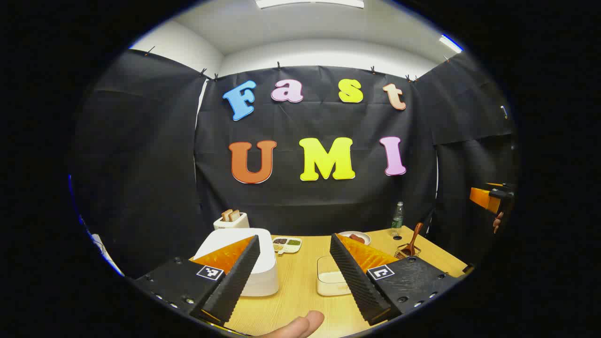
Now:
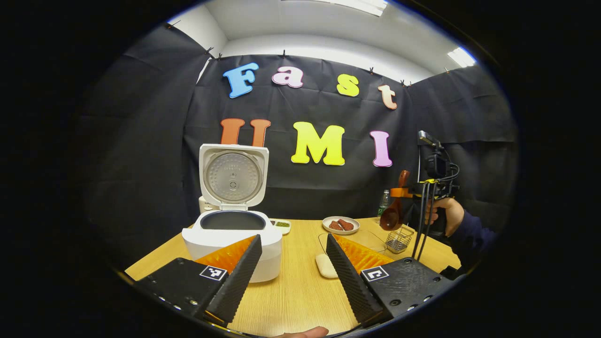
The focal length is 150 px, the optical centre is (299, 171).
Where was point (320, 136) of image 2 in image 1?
[327, 151]
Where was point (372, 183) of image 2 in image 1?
[386, 193]
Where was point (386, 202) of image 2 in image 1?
[400, 213]
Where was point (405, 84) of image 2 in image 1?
[411, 79]
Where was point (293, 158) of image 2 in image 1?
[302, 177]
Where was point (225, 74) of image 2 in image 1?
[225, 96]
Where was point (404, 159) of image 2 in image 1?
[419, 164]
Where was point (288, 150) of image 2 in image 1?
[296, 169]
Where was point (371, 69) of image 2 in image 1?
[372, 68]
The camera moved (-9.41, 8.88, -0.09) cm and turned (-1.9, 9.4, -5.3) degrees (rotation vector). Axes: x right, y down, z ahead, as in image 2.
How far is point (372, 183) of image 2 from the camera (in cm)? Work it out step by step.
Same point in image 1: (386, 193)
Lens distortion: too large to triangulate
Estimated depth ≈ 96.1 cm
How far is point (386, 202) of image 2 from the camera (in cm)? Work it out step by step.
Same point in image 1: (400, 213)
Lens distortion: too large to triangulate
Estimated depth ≈ 72.5 cm
